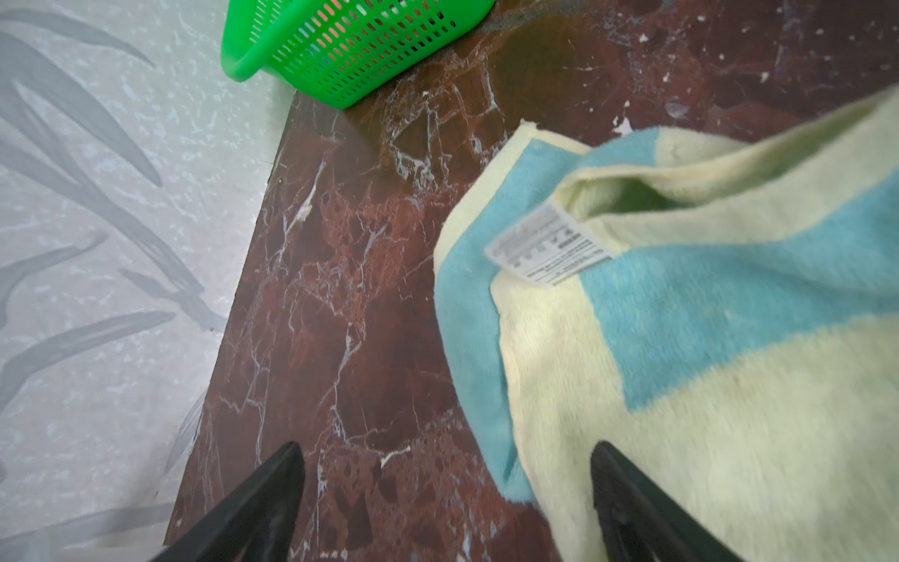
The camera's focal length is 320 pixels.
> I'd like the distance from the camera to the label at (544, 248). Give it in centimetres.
12.5 cm
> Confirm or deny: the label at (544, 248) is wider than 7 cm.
no
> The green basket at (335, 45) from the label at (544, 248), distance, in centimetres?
23.2 cm
